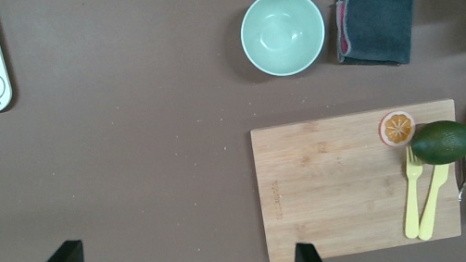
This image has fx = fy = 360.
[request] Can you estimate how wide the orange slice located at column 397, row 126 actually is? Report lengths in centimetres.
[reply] 5.5 cm
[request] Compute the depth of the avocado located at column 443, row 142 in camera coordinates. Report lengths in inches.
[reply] 20.4 in
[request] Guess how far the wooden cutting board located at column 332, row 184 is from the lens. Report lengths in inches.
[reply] 23.1 in
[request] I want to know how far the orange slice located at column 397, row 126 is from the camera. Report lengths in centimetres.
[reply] 56.8 cm
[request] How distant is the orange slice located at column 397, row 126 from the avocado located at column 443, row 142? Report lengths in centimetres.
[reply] 6.8 cm
